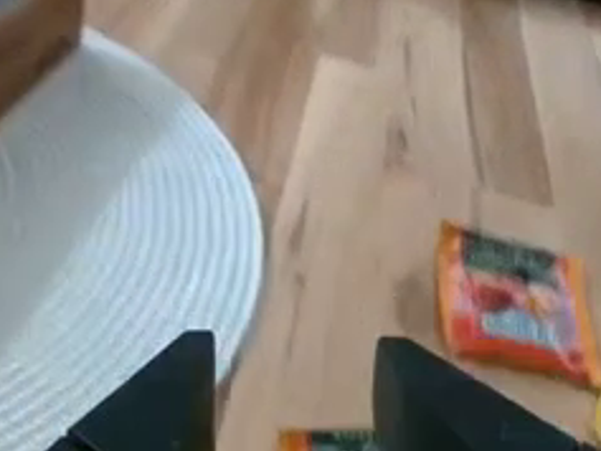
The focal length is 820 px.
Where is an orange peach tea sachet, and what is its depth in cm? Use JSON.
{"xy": [516, 315], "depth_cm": 33.4}
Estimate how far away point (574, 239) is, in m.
0.39
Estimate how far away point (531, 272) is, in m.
0.36
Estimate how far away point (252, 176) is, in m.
0.38
